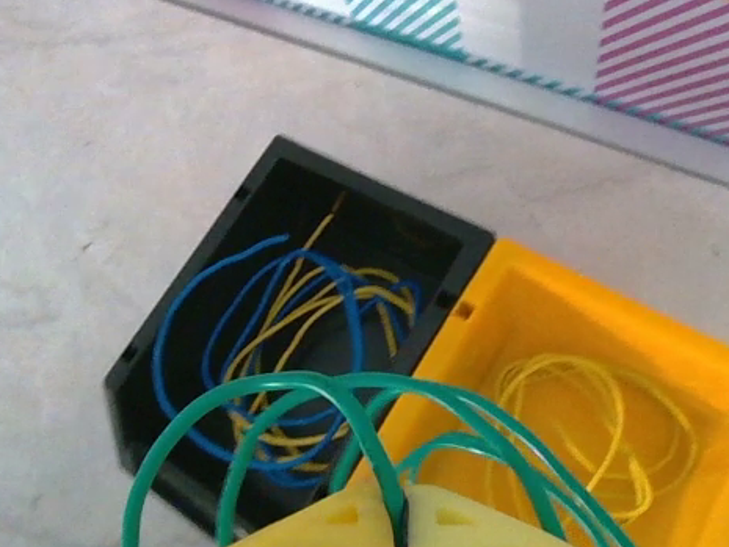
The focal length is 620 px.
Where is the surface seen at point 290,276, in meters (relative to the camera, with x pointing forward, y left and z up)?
(0.339, 0.040, -0.002)

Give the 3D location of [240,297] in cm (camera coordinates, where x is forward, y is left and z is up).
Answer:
(31.5, 6.2, -1.2)

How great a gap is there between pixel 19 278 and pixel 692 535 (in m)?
0.413

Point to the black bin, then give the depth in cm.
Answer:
(381, 199), 27.0 cm

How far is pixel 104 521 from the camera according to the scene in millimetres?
338

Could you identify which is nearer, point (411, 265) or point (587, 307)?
point (587, 307)

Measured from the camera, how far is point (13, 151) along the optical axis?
46.2 cm

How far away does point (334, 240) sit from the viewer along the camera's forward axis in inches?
13.64

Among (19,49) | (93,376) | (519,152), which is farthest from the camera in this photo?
(19,49)

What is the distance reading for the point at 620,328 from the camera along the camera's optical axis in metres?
0.232

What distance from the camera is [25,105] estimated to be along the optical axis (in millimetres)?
476

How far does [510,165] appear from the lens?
347mm

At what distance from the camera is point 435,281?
0.321 metres

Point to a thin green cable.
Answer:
(297,380)

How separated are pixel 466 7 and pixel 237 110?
162 mm

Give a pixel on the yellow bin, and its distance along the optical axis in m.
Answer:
(648, 318), 0.223 m

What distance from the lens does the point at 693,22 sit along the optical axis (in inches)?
11.03

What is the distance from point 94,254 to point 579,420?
0.313 m

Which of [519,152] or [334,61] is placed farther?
[334,61]

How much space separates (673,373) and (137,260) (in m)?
0.313
